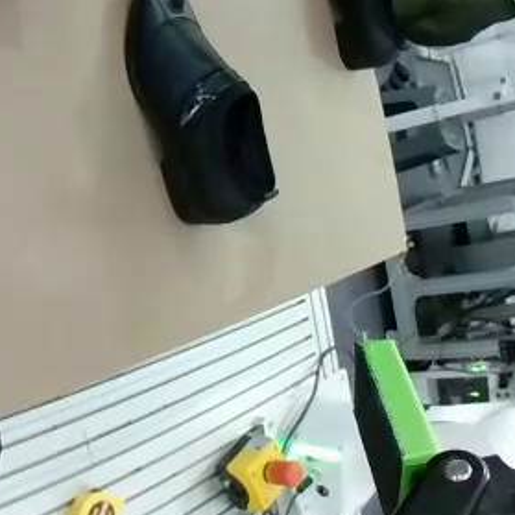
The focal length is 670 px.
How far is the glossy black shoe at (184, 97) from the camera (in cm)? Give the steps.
True size ≈ 10.3 cm
Endpoints: (143, 112), (241, 78)
Size in the image = sqrt((241 - 143)^2 + (112 - 78)^2) = 104 px
Distance from the camera = focal length * true size / size in the image = 670 * 10.3 / 104 = 66.4 cm
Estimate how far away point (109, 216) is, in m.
0.617
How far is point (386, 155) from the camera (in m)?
1.045
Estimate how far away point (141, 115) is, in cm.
66.7
